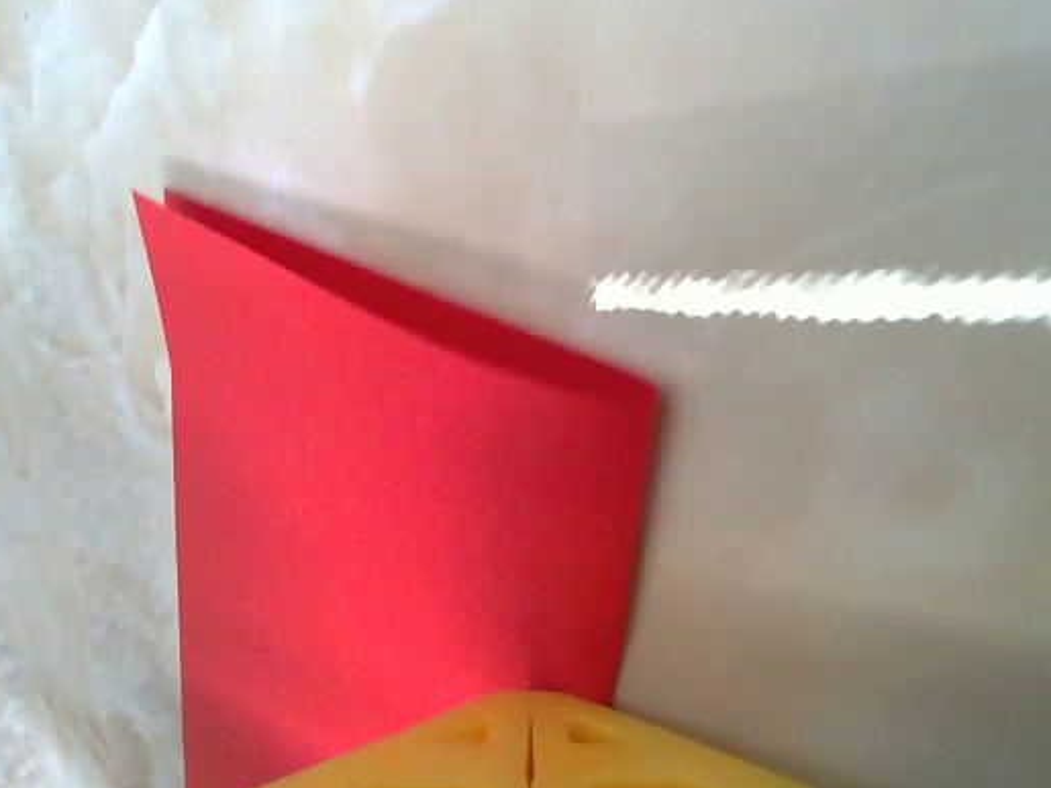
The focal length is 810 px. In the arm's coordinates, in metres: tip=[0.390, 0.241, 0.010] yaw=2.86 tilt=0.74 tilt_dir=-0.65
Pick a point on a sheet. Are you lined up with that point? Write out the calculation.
Sheet: pixel (390, 501)
Where the gripper would land if lowered vertically: (544, 723)
Offset right in the picture ≈ -0.022 m
Offset up in the picture ≈ 0.024 m
Picture right, in the arm's axes = (cos(yaw), sin(yaw)) = (cos(2.86), sin(2.86)) = (-0.961, 0.278)
Picture up, in the arm's axes = (-sin(yaw), cos(yaw)) = (-0.278, -0.961)
Move = offset right × picture right + offset up × picture up = -0.022 × (-0.961, 0.278) + 0.024 × (-0.278, -0.961) = (0.014, -0.029) m
Goal = tip + move = (0.390, 0.241) + (0.014, -0.029) = (0.404, 0.212) m
Length of the move = √(0.014² + (-0.029)²) = 0.032 m
Lined up (within 0.02 m)? 0.032 ≥ 0.02, so no
